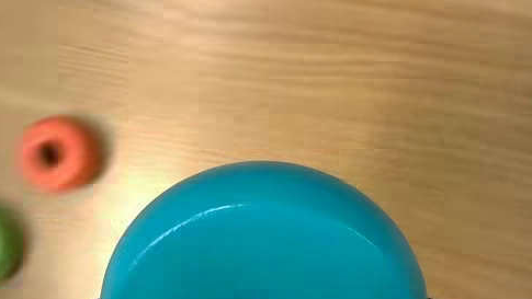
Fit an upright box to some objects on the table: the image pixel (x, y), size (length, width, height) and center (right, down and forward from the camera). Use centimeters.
- red ring: [57, 153]; [4.1, 4.0, 2.0]; [-11.7, 0.3, 24.5] cm

